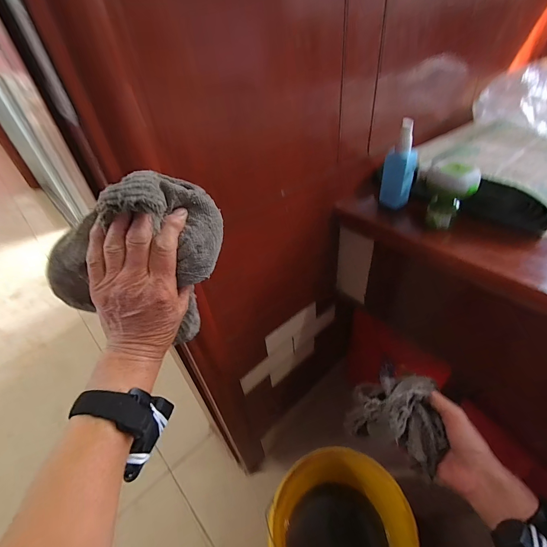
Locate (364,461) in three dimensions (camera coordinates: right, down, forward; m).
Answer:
(0.186, 0.381, 0.550)

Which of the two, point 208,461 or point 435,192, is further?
point 208,461

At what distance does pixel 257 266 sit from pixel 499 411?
1.763ft

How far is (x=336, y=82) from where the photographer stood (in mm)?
388

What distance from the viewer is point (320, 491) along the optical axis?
906 millimetres

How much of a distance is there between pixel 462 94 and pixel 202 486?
45.92 inches

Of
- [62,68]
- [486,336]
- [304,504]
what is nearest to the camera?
[62,68]

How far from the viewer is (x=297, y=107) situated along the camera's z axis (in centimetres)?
38.2

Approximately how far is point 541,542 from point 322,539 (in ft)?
2.92

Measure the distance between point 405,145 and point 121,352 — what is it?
451 mm

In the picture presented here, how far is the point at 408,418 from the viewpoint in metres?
0.32

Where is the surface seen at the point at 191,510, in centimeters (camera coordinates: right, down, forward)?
(-20.5, 59.9, 70.9)

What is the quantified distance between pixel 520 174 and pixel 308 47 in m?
0.35

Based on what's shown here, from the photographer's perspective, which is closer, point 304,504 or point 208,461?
point 208,461

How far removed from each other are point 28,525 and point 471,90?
957 mm

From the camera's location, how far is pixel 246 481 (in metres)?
0.75

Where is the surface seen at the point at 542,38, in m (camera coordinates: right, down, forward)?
(0.743, -0.643, 0.786)

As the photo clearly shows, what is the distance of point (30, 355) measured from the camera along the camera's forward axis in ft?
3.67

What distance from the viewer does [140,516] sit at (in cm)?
69.1

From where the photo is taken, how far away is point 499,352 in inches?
18.14

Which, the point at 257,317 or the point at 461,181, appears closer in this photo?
the point at 461,181

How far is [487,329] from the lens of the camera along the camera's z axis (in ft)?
1.54

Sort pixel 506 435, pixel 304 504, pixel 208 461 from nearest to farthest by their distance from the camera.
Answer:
pixel 506 435, pixel 208 461, pixel 304 504
